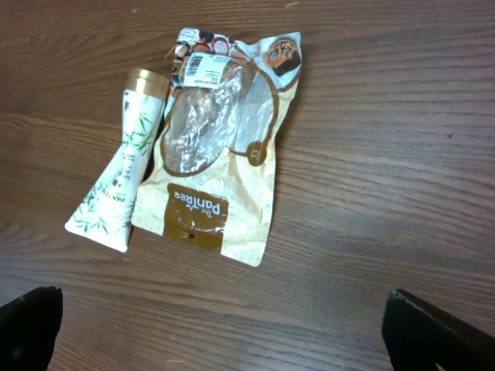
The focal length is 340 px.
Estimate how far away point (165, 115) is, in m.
0.368
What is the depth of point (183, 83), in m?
0.355
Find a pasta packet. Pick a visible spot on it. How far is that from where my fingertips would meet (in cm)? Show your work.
Where the fingertips would meet: pixel (218, 306), depth ≈ 9.5 cm
Pasta packet: pixel (205, 192), depth ≈ 34.4 cm
Ahead = object depth − fingertip depth = 34.4 − 9.5 = 24.9 cm
Right of the fingertips ≈ -1.4 cm
Down from the fingertips ≈ -2.6 cm
Total distance = √(ahead² + right² + down²) = √(24.9² + (-1.4)² + (-2.6)²) = 25.1 cm
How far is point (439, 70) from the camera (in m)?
0.287
